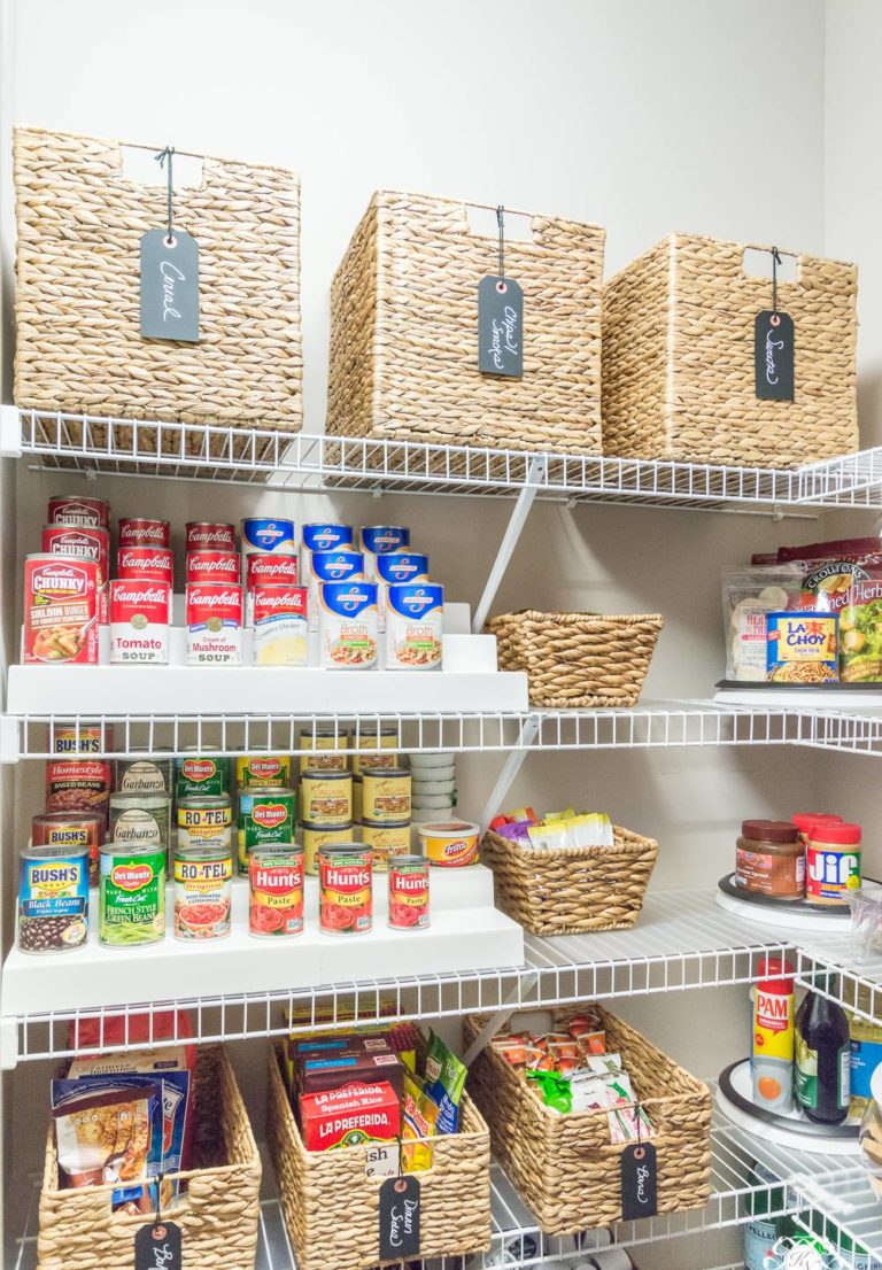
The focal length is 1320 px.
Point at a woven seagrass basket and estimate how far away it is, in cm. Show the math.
Position in the image: (106, 288)
Opposite edges: (16, 210), (301, 374)
Span in pixels = sqrt((301 - 16)**2 + (374 - 210)**2) = 329 px
Physical span ~ 39.4 cm
Distance from the camera = focal length * physical span / span in pixels = 1320 * 39.4 / 329 = 158.1 cm
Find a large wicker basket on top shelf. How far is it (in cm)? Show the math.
Position in the image: (716, 358)
Opposite edges: (604, 343), (856, 379)
Span in pixels = sqrt((856 - 604)**2 + (379 - 343)**2) = 255 px
Physical span ~ 36.2 cm
Distance from the camera = focal length * physical span / span in pixels = 1320 * 36.2 / 255 = 187.4 cm
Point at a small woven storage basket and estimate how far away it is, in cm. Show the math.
Position in the image: (440, 331)
Opposite edges: (331, 302), (597, 361)
Span in pixels = sqrt((597 - 331)**2 + (361 - 302)**2) = 272 px
Physical span ~ 35.7 cm
Distance from the camera = focal length * physical span / span in pixels = 1320 * 35.7 / 272 = 173.3 cm
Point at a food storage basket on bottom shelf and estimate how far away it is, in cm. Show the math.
Position in the image: (582, 1138)
Opposite edges: (486, 1117), (710, 1148)
Span in pixels = sqrt((710 - 486)**2 + (1148 - 1117)**2) = 226 px
Physical span ~ 29.3 cm
Distance from the camera = focal length * physical span / span in pixels = 1320 * 29.3 / 226 = 171.1 cm
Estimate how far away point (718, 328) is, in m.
1.866
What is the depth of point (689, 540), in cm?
218.5
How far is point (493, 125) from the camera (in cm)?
206.4
